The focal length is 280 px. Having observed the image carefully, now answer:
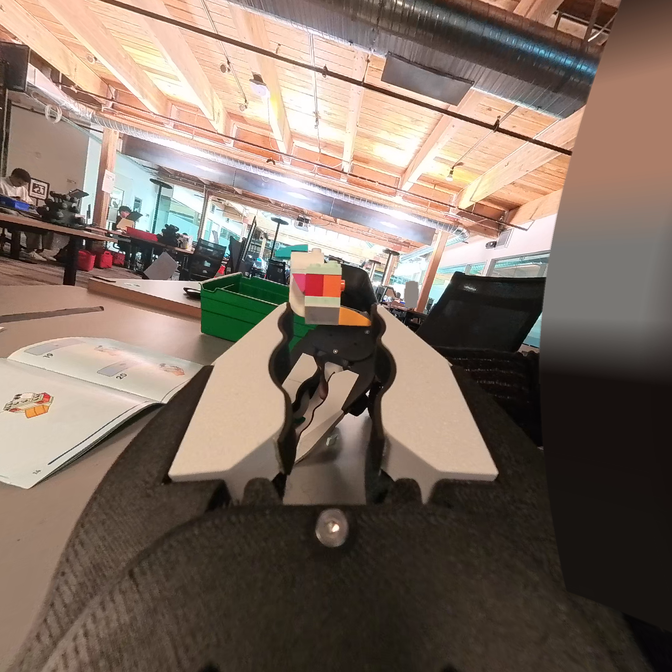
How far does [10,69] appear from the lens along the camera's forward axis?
2.094 meters

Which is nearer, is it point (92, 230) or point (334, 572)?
point (334, 572)

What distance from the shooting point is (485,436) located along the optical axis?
0.071 metres

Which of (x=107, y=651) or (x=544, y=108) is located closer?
(x=107, y=651)

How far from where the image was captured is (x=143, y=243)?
13.364 ft

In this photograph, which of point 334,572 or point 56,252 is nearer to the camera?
point 334,572

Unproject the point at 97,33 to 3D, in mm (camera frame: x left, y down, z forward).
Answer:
(3255, -4128, 3842)

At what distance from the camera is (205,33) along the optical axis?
2775 millimetres

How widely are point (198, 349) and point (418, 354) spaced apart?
454 millimetres

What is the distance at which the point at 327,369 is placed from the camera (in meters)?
0.307

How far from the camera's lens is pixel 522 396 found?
244mm

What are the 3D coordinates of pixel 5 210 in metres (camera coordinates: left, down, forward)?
(2.608, -0.992, 2.222)

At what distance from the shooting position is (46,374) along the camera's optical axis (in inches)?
10.74

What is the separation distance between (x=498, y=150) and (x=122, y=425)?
18.637 ft

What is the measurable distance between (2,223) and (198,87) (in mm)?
3659

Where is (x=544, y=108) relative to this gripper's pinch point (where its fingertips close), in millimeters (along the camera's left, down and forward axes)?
(-1672, -1806, 2106)

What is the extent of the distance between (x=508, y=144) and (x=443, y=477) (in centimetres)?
553.8

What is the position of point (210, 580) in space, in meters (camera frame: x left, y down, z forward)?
(0.019, 0.038, 0.044)

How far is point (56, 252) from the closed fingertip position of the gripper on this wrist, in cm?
633.7

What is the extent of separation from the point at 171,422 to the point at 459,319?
3.604 feet

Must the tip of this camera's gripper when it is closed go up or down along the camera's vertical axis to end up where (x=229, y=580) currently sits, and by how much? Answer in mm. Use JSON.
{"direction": "down", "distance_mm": 53}

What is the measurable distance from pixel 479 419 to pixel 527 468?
0.015 m

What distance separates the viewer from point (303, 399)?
30.0 cm

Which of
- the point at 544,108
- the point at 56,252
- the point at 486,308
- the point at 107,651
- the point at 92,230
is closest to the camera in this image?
the point at 107,651

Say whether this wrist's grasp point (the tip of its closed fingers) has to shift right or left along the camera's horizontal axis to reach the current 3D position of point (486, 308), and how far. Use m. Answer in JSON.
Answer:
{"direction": "right", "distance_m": 0.511}

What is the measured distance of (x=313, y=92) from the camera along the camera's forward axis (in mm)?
4109

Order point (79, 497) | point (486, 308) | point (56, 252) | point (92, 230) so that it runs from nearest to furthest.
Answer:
1. point (79, 497)
2. point (486, 308)
3. point (92, 230)
4. point (56, 252)
